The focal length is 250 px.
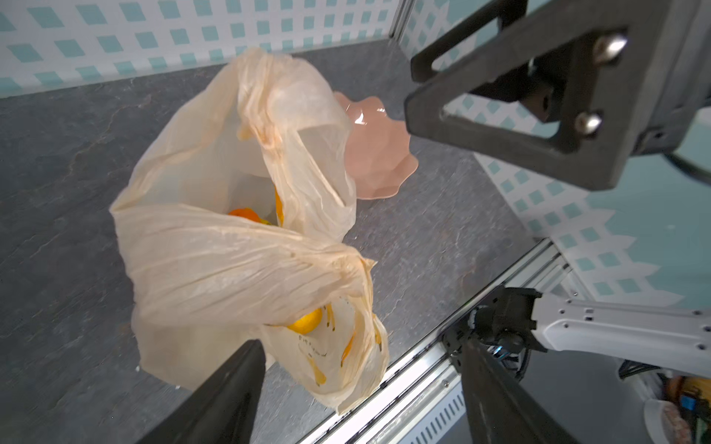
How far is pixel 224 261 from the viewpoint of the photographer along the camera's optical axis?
12.0 centimetres

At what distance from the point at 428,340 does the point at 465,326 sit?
8.0cm

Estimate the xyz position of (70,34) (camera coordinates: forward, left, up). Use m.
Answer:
(0.443, 0.514, 0.304)

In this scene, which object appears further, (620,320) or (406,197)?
(406,197)

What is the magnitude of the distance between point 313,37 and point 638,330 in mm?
842

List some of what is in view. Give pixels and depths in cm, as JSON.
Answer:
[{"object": "pink scalloped bowl", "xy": [400, 170], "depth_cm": 55.7}]

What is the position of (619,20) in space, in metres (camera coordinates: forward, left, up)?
(0.068, -0.072, 0.050)

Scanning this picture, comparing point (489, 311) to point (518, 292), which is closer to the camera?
point (518, 292)

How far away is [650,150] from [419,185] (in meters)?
0.515

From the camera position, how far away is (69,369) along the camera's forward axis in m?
0.334

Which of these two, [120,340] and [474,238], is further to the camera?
[474,238]

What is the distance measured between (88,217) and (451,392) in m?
0.678

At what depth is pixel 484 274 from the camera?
55.8 centimetres

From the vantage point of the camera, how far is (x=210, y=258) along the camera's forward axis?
11.9 cm

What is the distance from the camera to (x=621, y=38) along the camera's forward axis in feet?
0.229

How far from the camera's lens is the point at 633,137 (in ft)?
0.267

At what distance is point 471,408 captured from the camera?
0.286 ft

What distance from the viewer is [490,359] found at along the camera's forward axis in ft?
0.268
